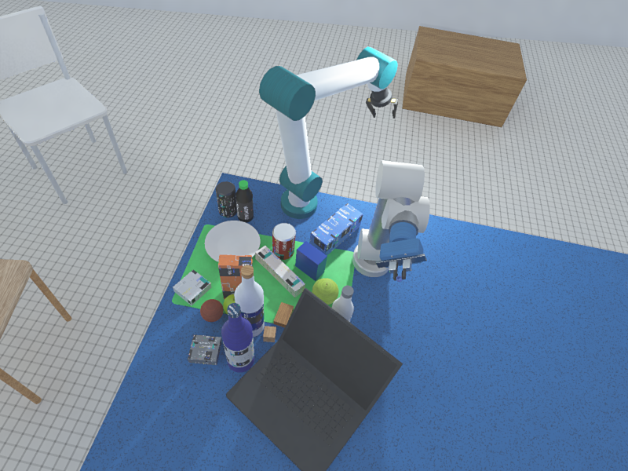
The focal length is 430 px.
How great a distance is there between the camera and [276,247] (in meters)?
1.38

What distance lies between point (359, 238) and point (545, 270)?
26.45 inches

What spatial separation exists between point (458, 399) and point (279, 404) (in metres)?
0.50

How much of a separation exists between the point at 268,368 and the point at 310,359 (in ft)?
0.39

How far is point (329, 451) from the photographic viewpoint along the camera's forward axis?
107.2 cm

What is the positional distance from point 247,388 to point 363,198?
5.691 feet

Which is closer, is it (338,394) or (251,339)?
(251,339)

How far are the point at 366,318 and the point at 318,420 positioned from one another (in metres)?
0.34

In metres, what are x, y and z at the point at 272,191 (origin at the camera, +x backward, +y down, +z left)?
(-1.612, -0.164, 0.158)

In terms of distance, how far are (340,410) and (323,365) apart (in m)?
0.12

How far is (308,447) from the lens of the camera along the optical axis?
3.520 feet

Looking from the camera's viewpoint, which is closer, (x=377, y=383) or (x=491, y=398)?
(x=377, y=383)

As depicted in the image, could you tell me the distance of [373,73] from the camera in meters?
1.40

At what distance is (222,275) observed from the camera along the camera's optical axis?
3.976 ft

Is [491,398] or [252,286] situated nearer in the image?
[252,286]

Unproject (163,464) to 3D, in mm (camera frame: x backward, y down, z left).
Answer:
(-1035, 553, 364)

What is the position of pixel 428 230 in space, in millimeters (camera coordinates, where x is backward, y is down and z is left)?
(-1559, -19, -416)

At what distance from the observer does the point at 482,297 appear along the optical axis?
140.1 cm

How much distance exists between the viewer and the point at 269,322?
1.28m

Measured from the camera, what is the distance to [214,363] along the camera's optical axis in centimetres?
118.5

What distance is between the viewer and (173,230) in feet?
7.92
